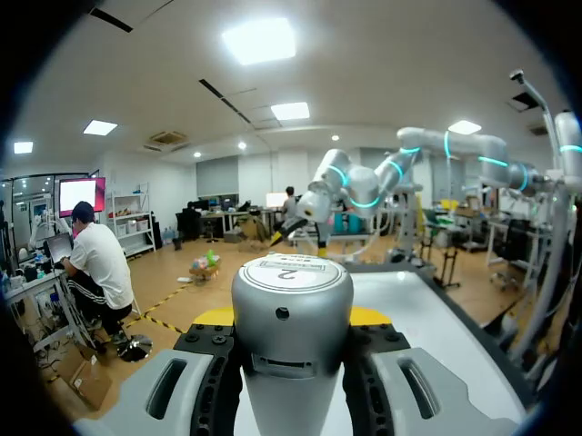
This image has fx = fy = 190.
1. Okay, how far behind the point at (x=237, y=303) does the point at (x=460, y=197) sit in centimetres? Number only.
346
2. Okay, how far behind the point at (x=293, y=262) does the point at (x=301, y=163) sit in centimetres? Number only.
479
3. Okay, how far behind the point at (x=358, y=167) does the point at (x=218, y=229) sit in centimetres? Number only.
462
